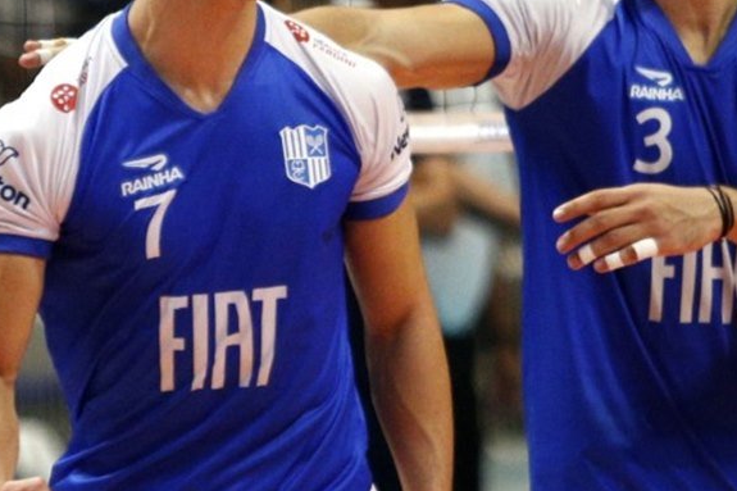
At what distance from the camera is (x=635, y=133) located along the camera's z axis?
962 cm

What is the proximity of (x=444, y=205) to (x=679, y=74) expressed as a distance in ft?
16.5

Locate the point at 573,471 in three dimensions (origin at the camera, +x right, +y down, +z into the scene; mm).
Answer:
(415, 456, 9557)

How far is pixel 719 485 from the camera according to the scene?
9510 mm

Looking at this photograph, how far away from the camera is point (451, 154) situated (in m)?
14.9

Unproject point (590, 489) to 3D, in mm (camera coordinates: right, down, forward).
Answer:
(447, 490, 9511)

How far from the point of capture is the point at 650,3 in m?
9.80

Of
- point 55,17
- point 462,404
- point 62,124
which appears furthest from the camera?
point 55,17

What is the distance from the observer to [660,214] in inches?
338

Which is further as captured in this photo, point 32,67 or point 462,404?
point 462,404

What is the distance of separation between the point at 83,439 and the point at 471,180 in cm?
698

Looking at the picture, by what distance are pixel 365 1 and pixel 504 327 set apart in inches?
152

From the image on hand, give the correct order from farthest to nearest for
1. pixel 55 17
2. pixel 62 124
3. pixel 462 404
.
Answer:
pixel 55 17 > pixel 462 404 > pixel 62 124

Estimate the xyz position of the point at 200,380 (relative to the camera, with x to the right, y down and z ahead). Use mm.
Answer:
(-304, 244, 8558)

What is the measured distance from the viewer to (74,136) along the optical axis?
8.45 metres

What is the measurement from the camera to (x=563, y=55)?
9.64 metres

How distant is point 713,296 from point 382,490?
2.62 meters

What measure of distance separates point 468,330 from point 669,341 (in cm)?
448

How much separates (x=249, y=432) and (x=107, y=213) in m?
0.51

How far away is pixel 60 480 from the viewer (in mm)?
8873

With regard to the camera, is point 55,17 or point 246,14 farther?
point 55,17

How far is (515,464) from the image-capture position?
56.9 feet
